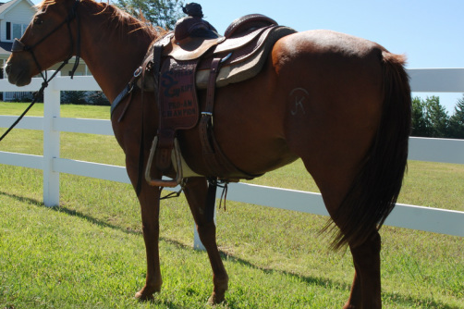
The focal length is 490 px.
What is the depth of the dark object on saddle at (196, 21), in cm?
363.5
